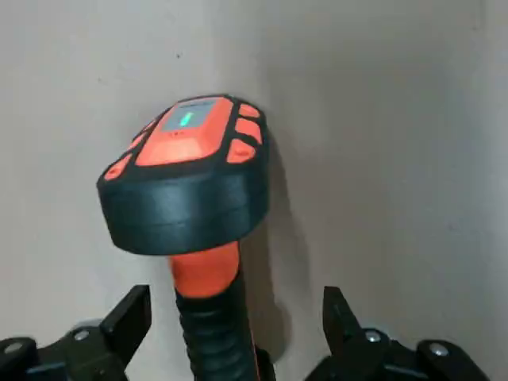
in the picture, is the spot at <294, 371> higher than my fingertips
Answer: No
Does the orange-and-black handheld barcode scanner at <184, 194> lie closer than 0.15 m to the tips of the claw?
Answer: Yes
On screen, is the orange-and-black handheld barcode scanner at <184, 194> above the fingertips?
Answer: Yes
